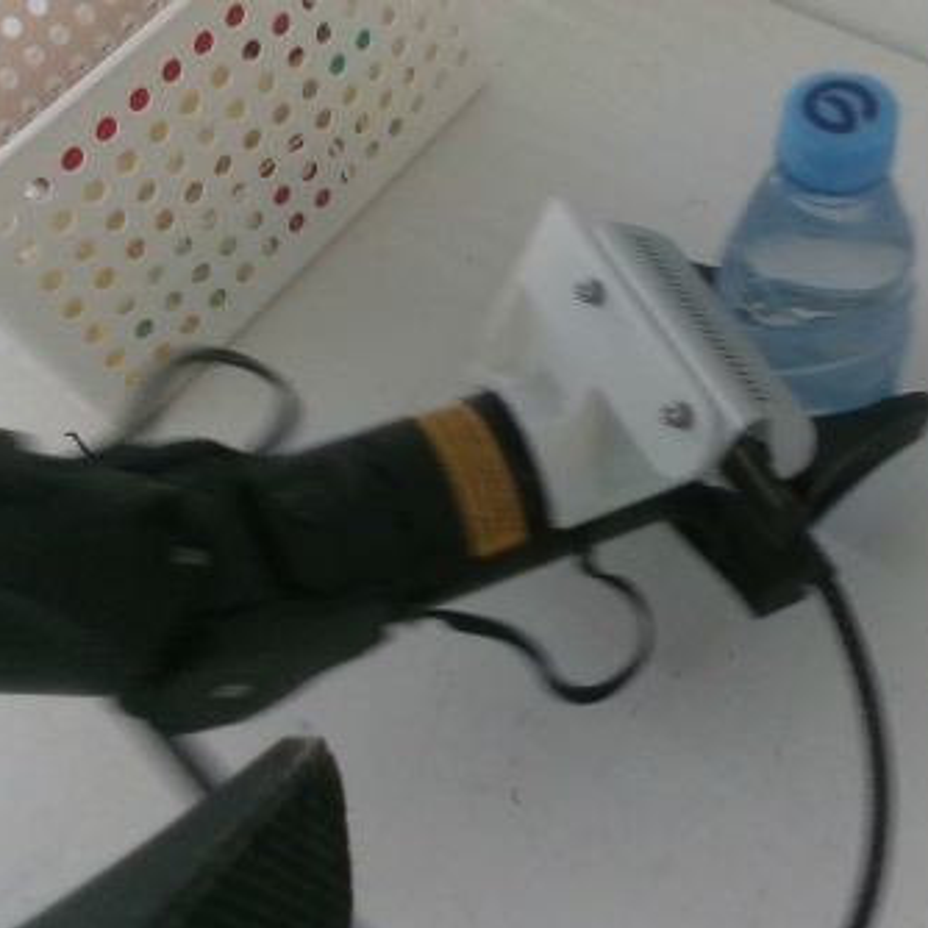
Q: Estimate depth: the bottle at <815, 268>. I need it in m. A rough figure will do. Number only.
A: 0.35
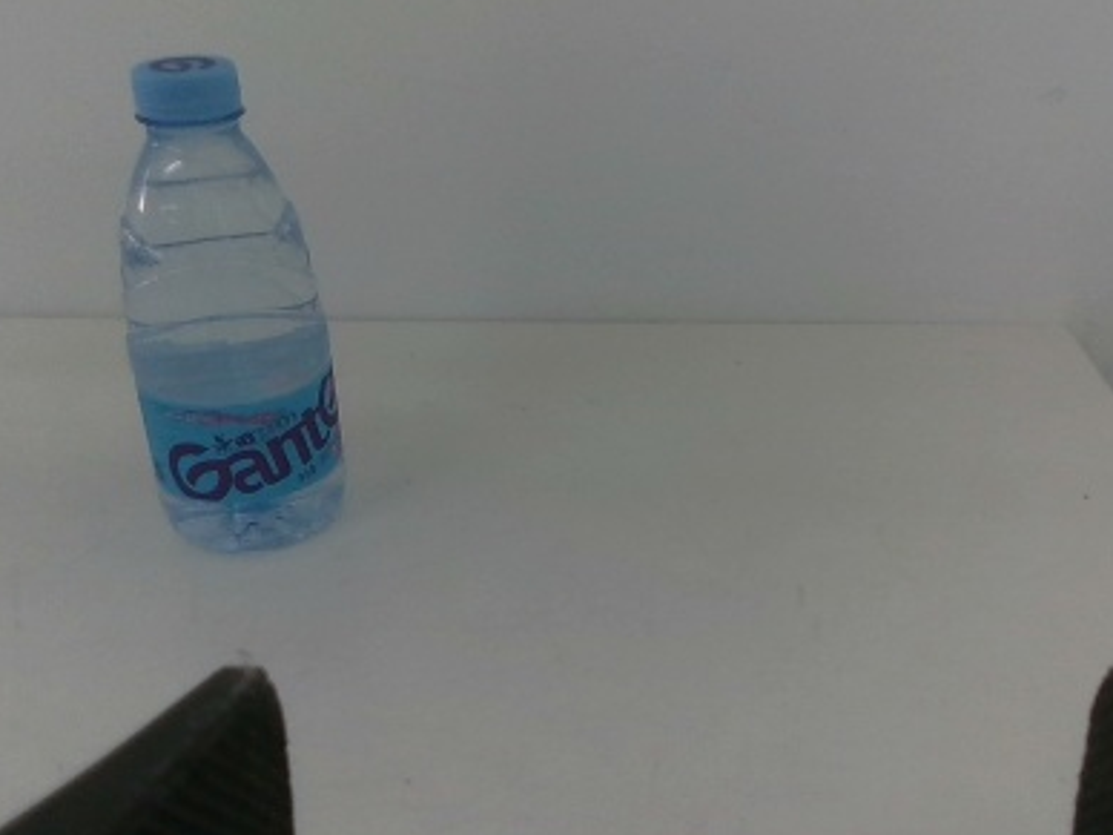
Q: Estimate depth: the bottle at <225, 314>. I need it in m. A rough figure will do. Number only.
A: 0.42
